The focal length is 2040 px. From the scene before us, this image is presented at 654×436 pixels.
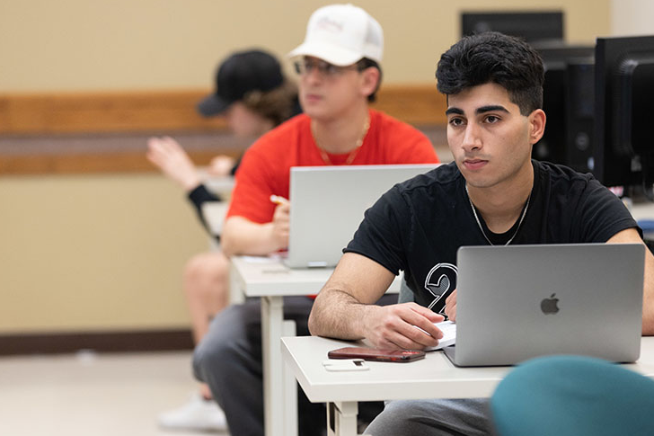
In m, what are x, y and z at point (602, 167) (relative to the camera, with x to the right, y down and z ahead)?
(0.75, -0.14, 5.55)

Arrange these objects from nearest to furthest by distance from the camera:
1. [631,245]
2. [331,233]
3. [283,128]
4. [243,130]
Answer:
1. [631,245]
2. [331,233]
3. [283,128]
4. [243,130]

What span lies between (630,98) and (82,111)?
15.4ft

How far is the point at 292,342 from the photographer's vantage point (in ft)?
12.2

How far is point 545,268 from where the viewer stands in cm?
308

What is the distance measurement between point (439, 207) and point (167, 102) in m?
5.81

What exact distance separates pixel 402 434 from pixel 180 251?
21.0 ft

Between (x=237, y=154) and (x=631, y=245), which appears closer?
(x=631, y=245)

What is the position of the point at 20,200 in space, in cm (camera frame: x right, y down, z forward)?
(-146, -8, 974)

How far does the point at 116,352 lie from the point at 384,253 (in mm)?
6079

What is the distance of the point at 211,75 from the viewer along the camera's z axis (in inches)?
386

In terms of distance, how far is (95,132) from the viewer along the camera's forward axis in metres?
9.76

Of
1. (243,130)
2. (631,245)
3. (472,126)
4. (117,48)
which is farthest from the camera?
(117,48)

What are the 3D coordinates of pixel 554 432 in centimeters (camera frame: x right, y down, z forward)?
(28, 26, 247)

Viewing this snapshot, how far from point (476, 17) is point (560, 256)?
5.22 metres

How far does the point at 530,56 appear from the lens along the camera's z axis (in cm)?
389

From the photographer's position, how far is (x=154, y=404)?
827cm

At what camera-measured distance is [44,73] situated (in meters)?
9.62

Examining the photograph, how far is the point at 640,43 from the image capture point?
18.1ft

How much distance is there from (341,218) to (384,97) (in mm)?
4926

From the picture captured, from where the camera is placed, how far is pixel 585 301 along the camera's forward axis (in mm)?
3144

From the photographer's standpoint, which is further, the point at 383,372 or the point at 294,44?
the point at 294,44

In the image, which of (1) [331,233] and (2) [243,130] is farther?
(2) [243,130]
